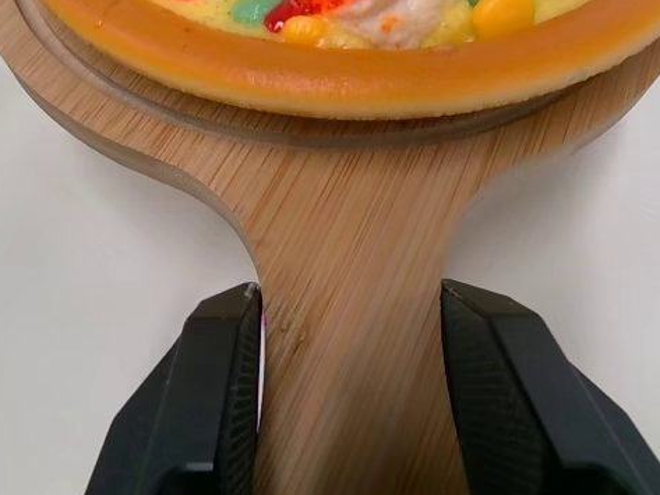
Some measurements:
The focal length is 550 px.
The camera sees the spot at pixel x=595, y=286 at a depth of 5.5 inches.
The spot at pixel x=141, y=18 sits 4.0 inches from the camera.
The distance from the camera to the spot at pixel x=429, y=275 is 3.8 inches.
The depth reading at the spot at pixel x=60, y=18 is 4.2 inches.
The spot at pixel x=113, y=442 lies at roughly 2.4 inches from the camera.
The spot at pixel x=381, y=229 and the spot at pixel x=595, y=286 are 2.8 inches apart.
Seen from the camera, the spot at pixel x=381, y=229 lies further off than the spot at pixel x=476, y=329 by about 0.8 inches.
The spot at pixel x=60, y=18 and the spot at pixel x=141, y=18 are 0.8 inches apart.
